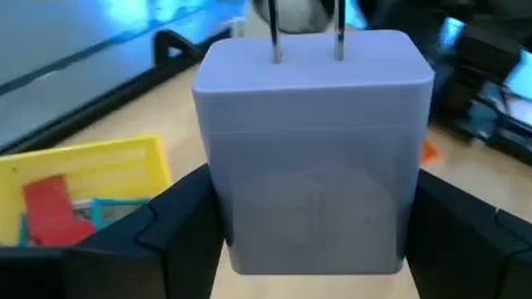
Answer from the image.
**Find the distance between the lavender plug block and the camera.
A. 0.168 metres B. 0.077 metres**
B

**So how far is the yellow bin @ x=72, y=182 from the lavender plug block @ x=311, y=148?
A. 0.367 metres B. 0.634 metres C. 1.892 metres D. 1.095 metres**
A

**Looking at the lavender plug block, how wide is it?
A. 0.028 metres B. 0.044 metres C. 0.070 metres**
B

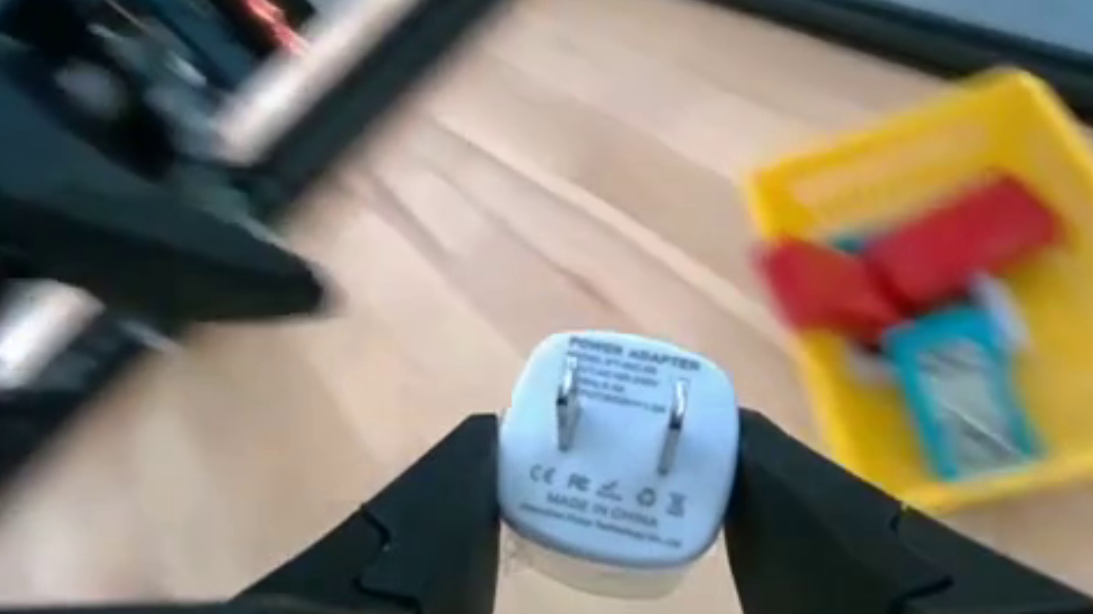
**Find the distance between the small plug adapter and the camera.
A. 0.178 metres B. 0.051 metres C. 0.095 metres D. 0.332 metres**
C

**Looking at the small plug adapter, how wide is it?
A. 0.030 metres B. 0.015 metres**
A

